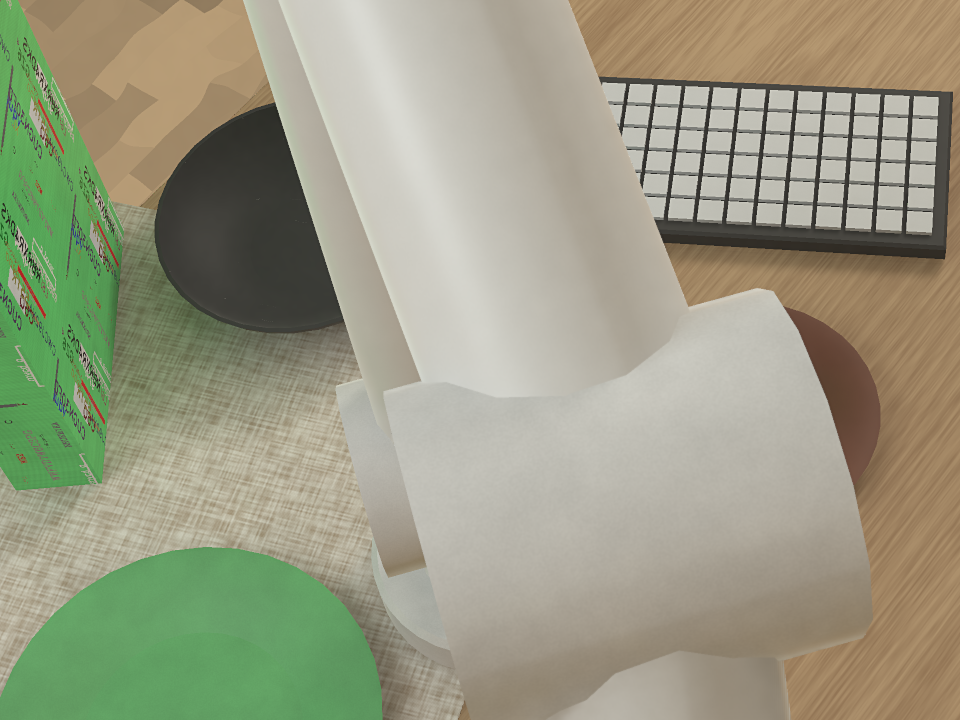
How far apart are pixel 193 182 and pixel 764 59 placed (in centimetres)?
40.2

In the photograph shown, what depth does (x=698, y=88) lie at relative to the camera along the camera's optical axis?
1325 millimetres

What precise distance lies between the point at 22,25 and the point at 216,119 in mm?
1048

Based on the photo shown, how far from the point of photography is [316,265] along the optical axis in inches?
51.17

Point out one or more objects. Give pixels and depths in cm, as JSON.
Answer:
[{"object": "keyboard", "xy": [790, 164], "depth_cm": 128.5}]

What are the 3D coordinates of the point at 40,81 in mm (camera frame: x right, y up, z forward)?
(-265, 168, 1180)

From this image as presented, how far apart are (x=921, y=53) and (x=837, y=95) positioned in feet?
0.26

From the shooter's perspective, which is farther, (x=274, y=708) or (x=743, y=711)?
(x=274, y=708)

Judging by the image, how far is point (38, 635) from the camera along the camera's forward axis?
115.9cm

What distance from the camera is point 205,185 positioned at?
1322mm

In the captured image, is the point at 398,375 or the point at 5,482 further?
the point at 5,482

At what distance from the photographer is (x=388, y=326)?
0.91m

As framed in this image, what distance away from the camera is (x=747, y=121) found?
1.30m

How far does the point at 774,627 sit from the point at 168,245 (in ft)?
2.66

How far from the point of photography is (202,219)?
131.5 cm

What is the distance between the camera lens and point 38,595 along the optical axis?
1.20 meters

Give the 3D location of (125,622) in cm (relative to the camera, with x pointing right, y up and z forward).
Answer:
(-21.2, -15.7, 116.7)

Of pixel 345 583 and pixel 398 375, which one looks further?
pixel 345 583
